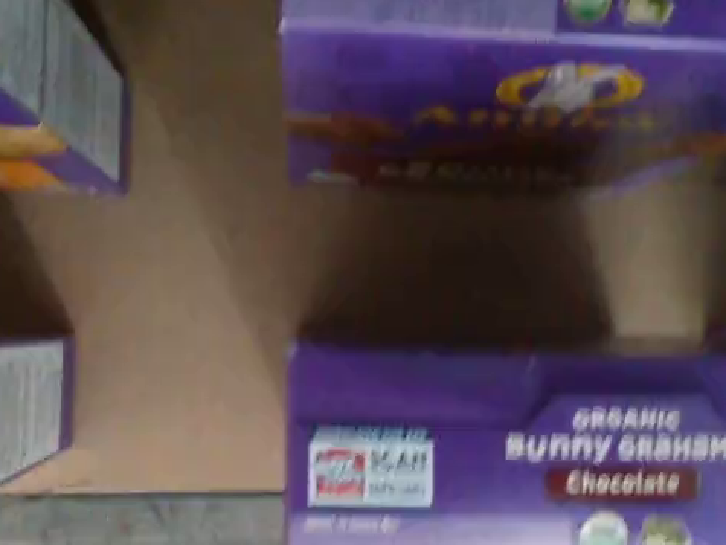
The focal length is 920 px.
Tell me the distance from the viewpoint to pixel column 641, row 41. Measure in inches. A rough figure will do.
8 in.
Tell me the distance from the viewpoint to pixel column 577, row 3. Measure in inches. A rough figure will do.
8 in.
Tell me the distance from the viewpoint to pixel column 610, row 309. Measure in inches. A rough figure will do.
16 in.
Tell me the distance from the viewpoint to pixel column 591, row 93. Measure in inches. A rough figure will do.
9 in.
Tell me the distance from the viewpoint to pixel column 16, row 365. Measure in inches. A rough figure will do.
12 in.
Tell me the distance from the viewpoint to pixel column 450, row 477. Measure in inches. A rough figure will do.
7 in.
